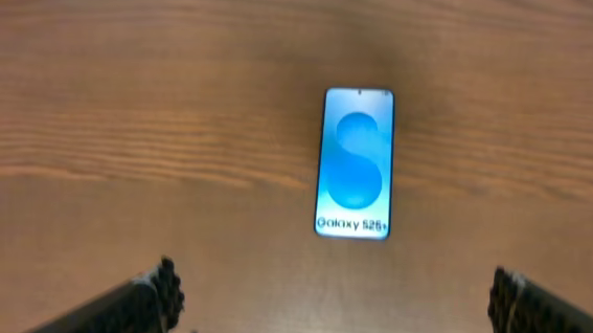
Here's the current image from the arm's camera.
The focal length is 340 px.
fingertip plane to the phone located at [351, 216] (centimeters): 21
